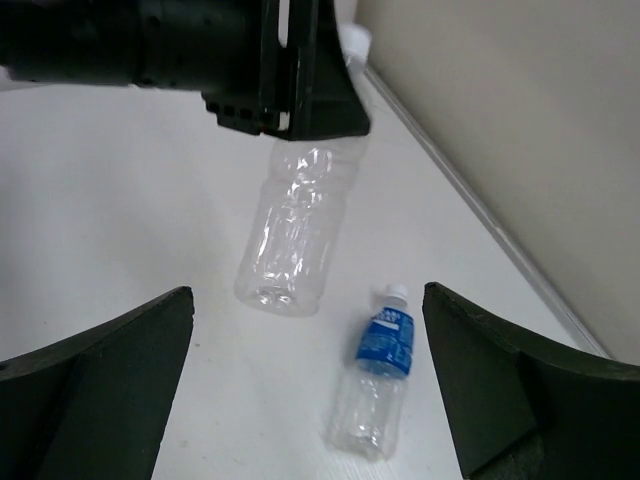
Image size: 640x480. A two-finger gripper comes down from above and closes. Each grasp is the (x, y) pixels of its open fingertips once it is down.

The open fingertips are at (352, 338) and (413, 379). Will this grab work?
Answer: Yes

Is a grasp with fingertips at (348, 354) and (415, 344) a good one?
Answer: Yes

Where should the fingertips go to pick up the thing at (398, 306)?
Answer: [[363, 315], [418, 341]]

